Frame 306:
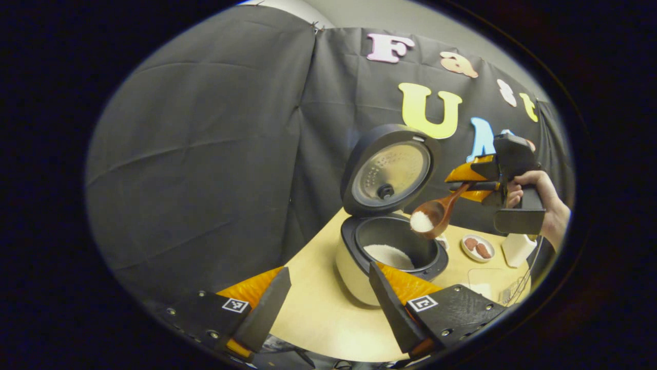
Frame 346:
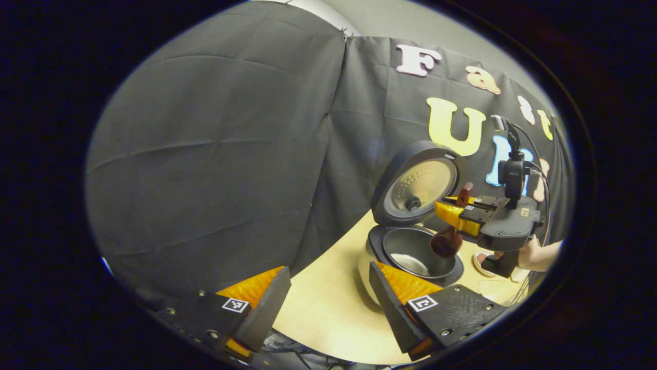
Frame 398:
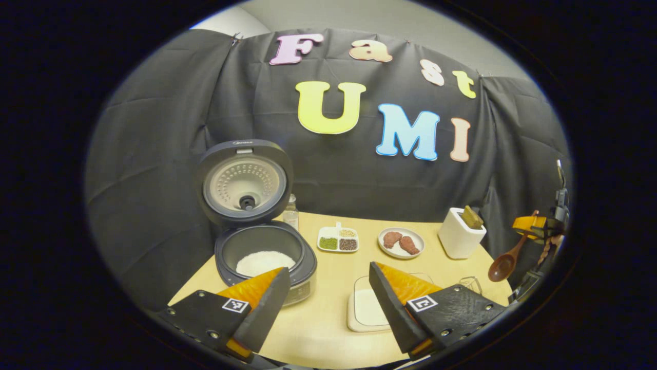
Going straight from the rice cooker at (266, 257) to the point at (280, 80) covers 0.884 m.
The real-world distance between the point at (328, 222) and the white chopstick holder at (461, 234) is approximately 0.594 m.
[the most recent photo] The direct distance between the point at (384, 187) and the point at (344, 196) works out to 0.211 m.
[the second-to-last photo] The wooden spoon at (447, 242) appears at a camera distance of 0.267 m.
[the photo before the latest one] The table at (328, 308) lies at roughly 0.283 m from the camera.
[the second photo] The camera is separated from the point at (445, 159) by 0.275 m.
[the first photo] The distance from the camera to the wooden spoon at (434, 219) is 0.255 m.
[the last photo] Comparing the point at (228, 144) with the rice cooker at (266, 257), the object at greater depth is the rice cooker at (266, 257).
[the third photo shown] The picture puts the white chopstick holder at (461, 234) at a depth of 0.469 m.
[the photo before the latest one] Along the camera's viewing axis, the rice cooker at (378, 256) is 0.293 m out.
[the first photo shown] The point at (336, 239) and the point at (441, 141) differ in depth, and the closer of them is the point at (336, 239).
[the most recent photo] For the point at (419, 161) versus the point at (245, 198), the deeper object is the point at (419, 161).
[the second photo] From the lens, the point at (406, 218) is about 0.379 m away.
